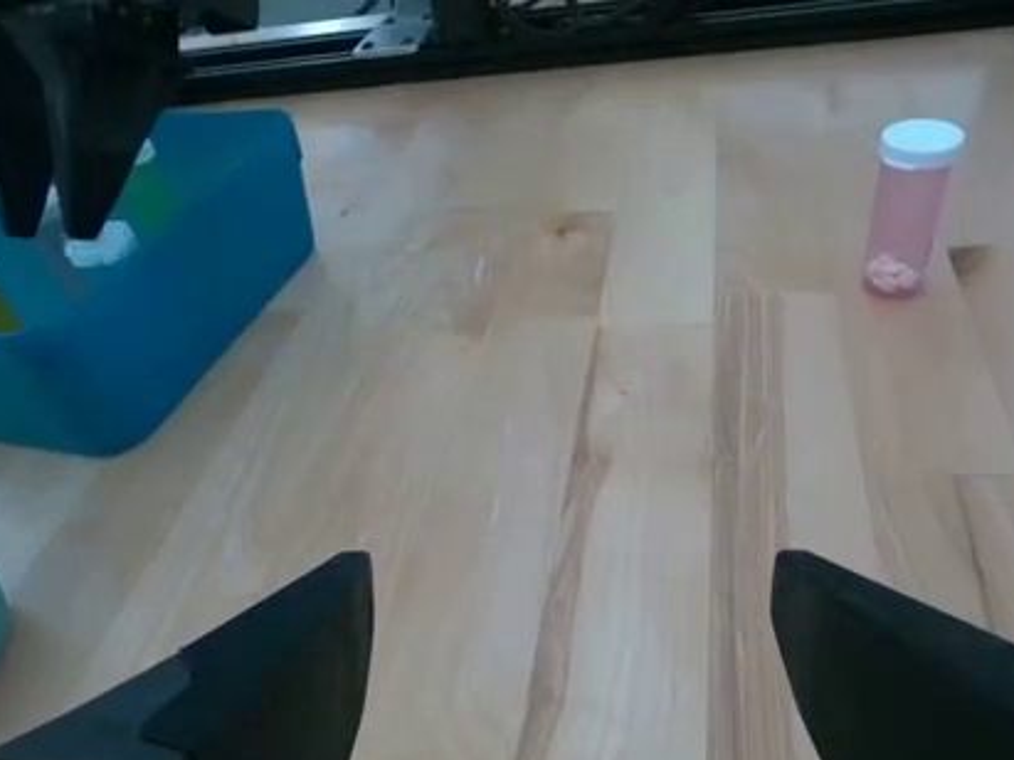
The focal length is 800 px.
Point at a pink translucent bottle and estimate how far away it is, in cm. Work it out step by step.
Location: (923, 144)
Edges: (901, 295), (925, 119)
Apparent span = √((925 - 901)² + (295 - 119)²) = 178 px
Real span ≈ 6.5 cm
Distance from the camera = focal length × real span / apparent span = 800 × 6.5 / 178 = 29.2 cm
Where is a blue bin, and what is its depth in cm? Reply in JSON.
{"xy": [67, 386], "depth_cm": 28.8}
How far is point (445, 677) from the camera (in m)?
0.22
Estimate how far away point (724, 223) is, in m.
0.37
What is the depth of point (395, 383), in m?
0.32
